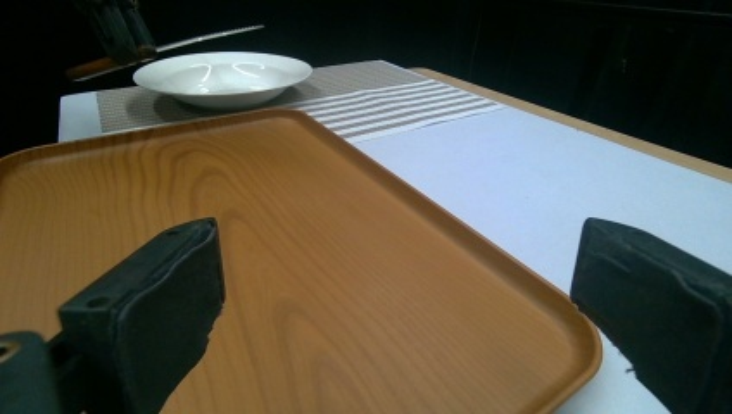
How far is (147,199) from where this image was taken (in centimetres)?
27.5

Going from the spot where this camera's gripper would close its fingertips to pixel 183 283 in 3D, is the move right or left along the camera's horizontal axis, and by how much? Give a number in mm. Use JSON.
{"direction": "left", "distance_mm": 43}

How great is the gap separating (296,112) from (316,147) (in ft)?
0.252

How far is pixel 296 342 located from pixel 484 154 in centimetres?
27.0

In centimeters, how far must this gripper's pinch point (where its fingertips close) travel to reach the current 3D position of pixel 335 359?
8.8

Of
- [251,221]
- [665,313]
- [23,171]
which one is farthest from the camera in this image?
[23,171]

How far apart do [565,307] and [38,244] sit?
306mm

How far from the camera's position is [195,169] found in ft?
1.032

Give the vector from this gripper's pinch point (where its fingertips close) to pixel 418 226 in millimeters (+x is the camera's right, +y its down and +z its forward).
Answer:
(28, 7, 146)

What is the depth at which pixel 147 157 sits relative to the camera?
0.328 metres

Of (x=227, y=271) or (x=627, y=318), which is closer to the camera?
(x=627, y=318)

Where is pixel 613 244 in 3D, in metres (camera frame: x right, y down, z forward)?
(0.053, 0.008, 0.080)

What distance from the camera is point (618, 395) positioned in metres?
0.165

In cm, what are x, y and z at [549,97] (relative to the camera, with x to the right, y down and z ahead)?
(64.3, -38.1, 130.2)

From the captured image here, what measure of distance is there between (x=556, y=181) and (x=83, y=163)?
0.407m

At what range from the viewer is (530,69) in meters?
1.310

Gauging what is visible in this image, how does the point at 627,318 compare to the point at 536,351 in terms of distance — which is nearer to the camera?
the point at 627,318

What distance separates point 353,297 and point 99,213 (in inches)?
7.57

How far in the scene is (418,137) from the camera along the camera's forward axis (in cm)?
39.9

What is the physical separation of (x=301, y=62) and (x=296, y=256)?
0.390 metres

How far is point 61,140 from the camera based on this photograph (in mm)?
360

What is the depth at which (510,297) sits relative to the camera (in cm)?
20.5

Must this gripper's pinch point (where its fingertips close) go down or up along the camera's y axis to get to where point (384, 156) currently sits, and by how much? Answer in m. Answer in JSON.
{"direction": "up", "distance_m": 0.055}

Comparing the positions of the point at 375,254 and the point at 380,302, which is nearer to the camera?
the point at 380,302

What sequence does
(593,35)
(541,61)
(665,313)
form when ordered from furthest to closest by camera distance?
(541,61) > (593,35) > (665,313)

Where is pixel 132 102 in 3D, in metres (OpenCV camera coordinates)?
(-0.283, -0.126, 0.452)

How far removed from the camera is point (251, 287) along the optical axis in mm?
206
